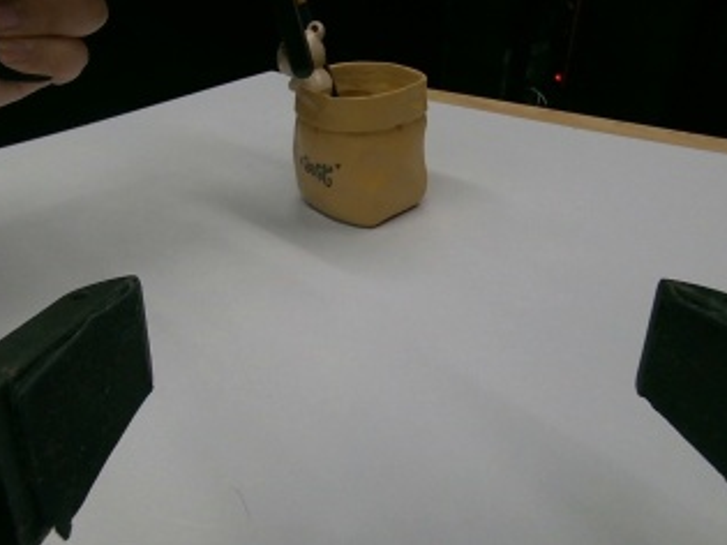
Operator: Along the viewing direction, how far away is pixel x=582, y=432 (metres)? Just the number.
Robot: 0.172
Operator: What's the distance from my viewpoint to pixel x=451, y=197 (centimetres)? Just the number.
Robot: 32.3
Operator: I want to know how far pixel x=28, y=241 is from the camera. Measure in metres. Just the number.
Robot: 0.307
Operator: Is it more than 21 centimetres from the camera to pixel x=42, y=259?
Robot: Yes.
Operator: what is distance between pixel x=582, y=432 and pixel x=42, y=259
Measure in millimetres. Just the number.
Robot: 294
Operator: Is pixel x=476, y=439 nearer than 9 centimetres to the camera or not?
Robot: No.
